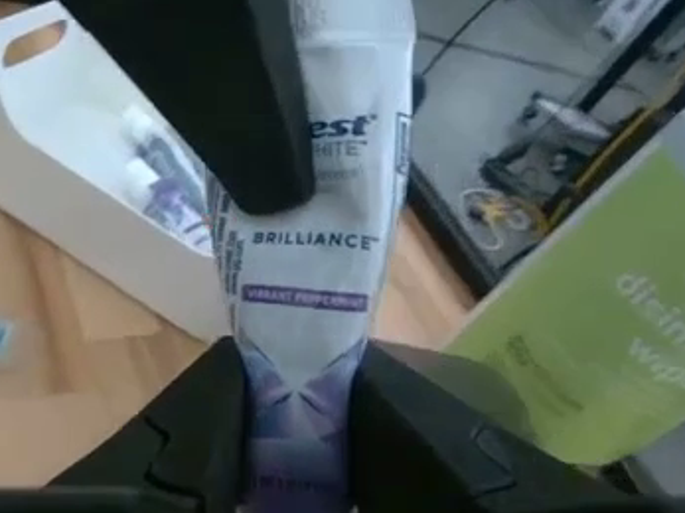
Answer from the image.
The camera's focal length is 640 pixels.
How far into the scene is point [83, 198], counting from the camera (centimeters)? 29.3 centimeters
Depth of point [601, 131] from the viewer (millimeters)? 3136 millimeters
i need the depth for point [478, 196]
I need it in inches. 99.4 inches
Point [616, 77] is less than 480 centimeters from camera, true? yes
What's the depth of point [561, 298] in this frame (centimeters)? 32.2 centimeters
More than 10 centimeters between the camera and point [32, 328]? yes
